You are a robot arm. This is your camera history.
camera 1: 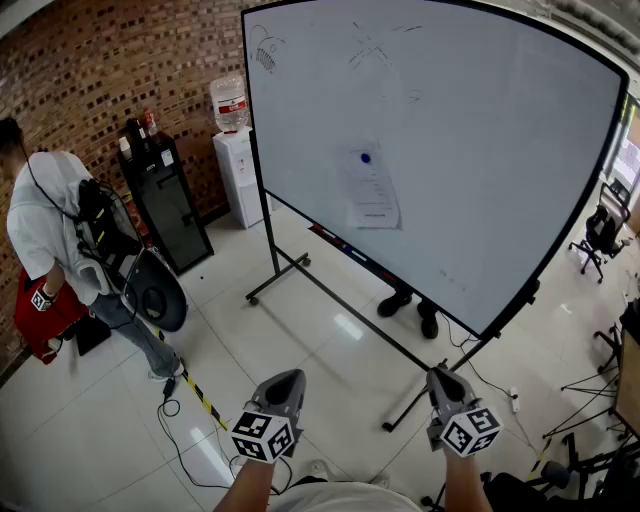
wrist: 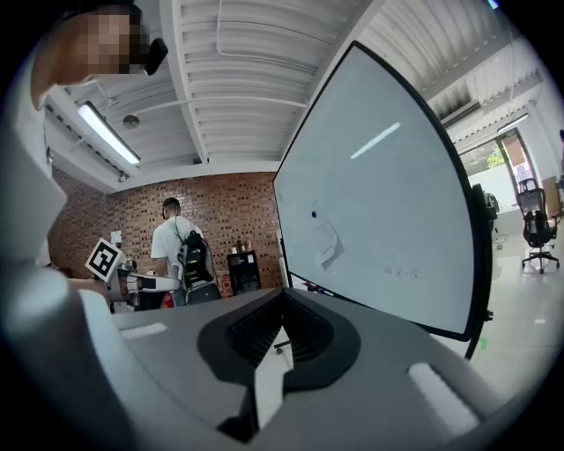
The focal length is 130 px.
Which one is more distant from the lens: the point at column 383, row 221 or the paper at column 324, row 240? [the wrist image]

Of the point at column 383, row 221 and the paper at column 324, row 240, the one farther from the camera is the paper at column 324, row 240.

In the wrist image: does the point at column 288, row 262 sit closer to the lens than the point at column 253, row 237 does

Yes.

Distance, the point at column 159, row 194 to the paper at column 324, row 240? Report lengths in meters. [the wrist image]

In the real scene, the point at column 159, row 194 and the paper at column 324, row 240 are separated by 2.84 meters, point to point.

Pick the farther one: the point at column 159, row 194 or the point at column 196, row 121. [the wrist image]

Of the point at column 159, row 194 and the point at column 196, row 121, the one farther from the camera is the point at column 159, row 194.

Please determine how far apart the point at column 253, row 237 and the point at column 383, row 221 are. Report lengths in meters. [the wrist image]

The distance from the point at column 253, row 237 to the point at column 383, row 221 is 2.18 meters.

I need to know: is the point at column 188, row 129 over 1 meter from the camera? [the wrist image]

Yes.

